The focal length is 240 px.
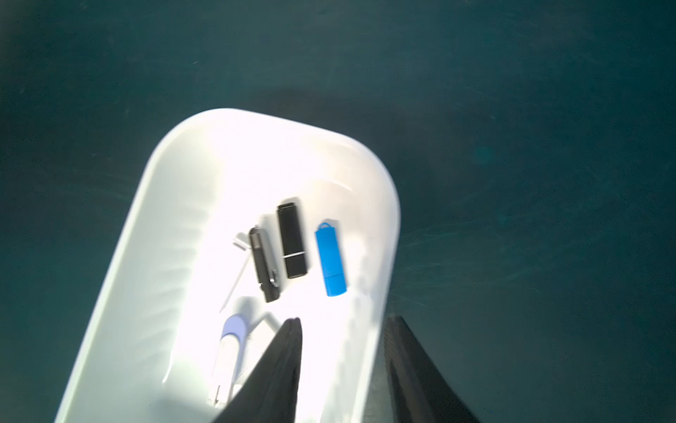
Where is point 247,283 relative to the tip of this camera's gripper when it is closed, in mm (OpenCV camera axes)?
(-77, 14, 109)

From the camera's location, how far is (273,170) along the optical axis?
0.717 feet

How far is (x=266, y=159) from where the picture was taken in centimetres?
21.6

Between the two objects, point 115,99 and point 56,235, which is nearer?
point 56,235

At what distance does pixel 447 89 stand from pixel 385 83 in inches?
2.36

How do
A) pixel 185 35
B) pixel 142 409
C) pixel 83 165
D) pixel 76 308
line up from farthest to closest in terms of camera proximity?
1. pixel 185 35
2. pixel 83 165
3. pixel 76 308
4. pixel 142 409

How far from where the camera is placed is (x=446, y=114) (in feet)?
0.737

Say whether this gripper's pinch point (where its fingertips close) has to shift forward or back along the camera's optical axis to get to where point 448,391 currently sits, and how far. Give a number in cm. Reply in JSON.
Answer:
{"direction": "back", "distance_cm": 3.5}

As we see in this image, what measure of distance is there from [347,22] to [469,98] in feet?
0.466

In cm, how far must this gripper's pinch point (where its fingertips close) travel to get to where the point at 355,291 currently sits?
10.8

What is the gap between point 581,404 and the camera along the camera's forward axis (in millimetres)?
183

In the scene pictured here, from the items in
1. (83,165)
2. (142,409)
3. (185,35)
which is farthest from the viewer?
(185,35)

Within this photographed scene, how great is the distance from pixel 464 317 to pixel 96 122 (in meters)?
0.384

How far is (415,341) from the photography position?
0.258 ft

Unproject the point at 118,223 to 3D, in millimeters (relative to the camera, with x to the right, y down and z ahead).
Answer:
(-201, 18, 217)

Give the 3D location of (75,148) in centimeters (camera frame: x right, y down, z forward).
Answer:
(-25.5, -4.9, 23.1)

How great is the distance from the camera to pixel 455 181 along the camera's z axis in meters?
0.214

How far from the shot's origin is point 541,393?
18.5cm

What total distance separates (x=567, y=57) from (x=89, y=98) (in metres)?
0.478

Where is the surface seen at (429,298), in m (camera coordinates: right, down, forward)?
(0.078, 0.075, 0.200)

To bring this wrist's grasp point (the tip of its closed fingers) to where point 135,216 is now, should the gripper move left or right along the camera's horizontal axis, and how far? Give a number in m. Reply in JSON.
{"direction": "left", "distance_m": 0.128}

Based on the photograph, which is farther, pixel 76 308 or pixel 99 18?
pixel 99 18

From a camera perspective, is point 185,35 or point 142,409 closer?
point 142,409

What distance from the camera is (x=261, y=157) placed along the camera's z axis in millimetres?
213

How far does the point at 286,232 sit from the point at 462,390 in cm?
18.4

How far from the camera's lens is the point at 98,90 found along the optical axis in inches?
9.48

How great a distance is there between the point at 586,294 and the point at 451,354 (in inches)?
4.79
